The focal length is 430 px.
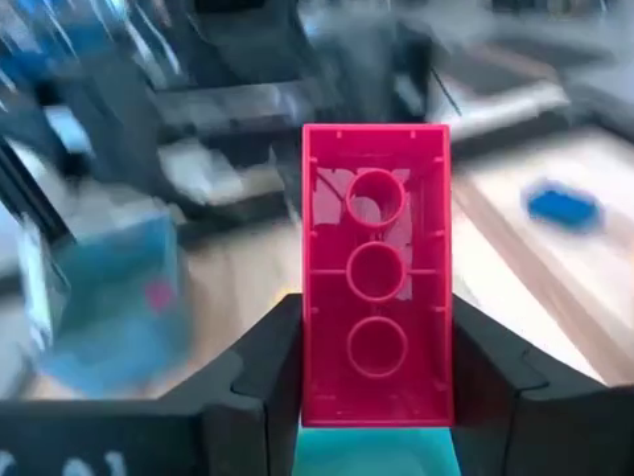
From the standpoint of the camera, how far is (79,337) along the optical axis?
45.4cm

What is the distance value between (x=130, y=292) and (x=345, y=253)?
0.489 metres

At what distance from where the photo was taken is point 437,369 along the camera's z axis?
0.090 metres

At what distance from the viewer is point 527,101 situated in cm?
65.9

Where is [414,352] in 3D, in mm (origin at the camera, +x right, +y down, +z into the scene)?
(22, 26, 97)

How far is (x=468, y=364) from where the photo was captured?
0.251 ft

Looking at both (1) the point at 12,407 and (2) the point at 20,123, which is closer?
(1) the point at 12,407

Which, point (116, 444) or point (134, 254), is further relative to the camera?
point (134, 254)

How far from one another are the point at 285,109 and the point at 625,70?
138.28 inches

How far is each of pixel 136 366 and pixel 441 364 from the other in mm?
360

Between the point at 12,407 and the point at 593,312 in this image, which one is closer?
the point at 12,407

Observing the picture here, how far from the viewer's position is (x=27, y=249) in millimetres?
514

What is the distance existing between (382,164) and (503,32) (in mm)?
4899

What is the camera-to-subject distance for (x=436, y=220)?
0.095 meters

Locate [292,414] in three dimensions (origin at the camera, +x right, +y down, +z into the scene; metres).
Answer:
(-0.005, 0.034, 0.081)

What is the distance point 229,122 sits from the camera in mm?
201

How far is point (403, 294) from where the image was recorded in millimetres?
99

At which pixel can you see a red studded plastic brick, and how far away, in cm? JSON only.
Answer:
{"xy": [374, 270], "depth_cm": 9.8}
